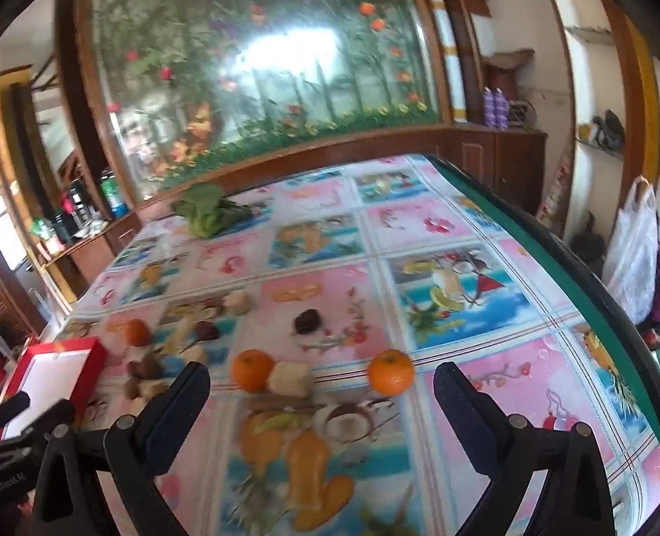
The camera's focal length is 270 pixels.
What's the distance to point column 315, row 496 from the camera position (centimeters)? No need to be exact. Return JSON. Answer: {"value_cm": 12}
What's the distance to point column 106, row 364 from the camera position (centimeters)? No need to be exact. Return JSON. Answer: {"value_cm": 24}
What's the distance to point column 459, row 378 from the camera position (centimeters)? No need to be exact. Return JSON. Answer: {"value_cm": 8}
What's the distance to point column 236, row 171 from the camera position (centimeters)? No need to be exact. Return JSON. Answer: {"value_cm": 120}
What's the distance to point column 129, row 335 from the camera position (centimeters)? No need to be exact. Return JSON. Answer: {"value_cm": 24}
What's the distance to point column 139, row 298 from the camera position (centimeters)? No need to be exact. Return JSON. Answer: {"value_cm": 35}
